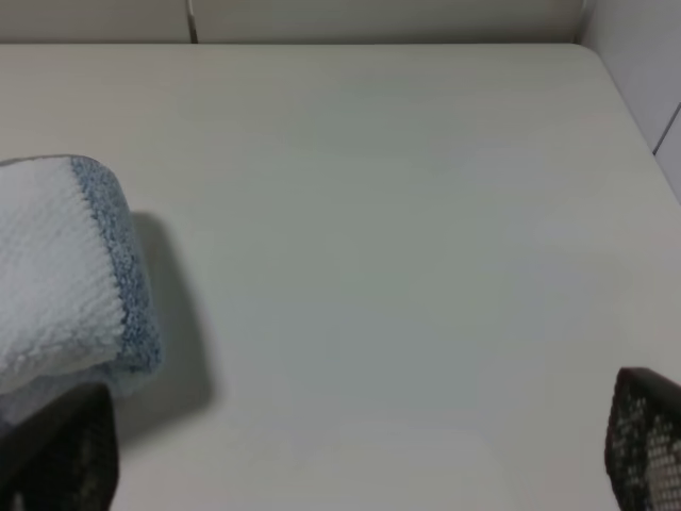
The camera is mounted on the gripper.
Question: Guess how far the folded towel near (x=59, y=267) is from the lens.
(A) 0.20 meters
(B) 0.38 meters
Answer: B

Question: Depth reading at the surface at (x=402, y=360)?
(A) 0.42 meters
(B) 0.21 meters
Answer: A

Question: What's the depth to the bare table near (x=372, y=213)?
(A) 0.82 meters
(B) 0.51 meters
Answer: B

Question: Tell me the distance from the viewpoint to the surface at (x=527, y=150).
(A) 0.91 meters
(B) 0.57 meters
(C) 2.36 meters
(D) 1.47 meters
Answer: B

Question: What's the z-distance of the surface at (x=178, y=244) from the camera?
(A) 0.25 meters
(B) 0.48 meters
Answer: B

Question: does the surface at (x=15, y=317) exceed 0.15 meters in distance from the camera
(A) Yes
(B) No
Answer: A

Question: Please report the distance between the lens and the surface at (x=308, y=132).
(A) 1.14 meters
(B) 0.29 meters
(C) 2.27 meters
(D) 0.57 meters
Answer: D

Question: What's the range from the camera to the surface at (x=25, y=295)?
(A) 0.21 meters
(B) 0.36 meters
Answer: B

